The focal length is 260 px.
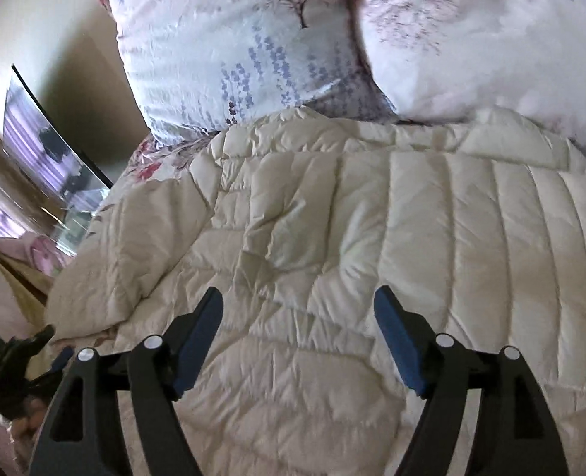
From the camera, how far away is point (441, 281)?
15.2cm

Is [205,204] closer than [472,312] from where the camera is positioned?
No

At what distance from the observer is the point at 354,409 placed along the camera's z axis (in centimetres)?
12.5

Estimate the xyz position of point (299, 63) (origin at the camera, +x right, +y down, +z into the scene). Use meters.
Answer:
(0.006, -0.193, 0.234)

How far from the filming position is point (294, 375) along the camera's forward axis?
0.148m

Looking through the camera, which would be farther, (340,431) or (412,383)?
(340,431)

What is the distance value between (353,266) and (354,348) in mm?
59

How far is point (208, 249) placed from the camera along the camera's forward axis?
234mm

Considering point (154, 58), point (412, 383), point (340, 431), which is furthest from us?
point (154, 58)

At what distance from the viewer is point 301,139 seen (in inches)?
9.72

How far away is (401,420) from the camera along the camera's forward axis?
113mm

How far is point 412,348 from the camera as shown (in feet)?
0.236

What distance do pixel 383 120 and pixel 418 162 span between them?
3.27 inches

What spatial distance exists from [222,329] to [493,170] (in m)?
0.273

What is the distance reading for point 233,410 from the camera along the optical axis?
0.145m

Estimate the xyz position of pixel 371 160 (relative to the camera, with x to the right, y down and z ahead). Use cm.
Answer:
(7.3, -7.1, 22.0)

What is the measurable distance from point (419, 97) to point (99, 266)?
0.495 m

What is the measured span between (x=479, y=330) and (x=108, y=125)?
95.5 centimetres

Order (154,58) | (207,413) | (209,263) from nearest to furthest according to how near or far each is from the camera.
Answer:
(207,413) → (209,263) → (154,58)

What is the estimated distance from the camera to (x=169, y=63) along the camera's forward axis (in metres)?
0.267

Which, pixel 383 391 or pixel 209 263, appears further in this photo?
pixel 209 263

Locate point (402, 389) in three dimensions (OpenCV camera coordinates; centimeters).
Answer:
(6.5, 9.2, 12.3)

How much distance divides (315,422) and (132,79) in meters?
0.505
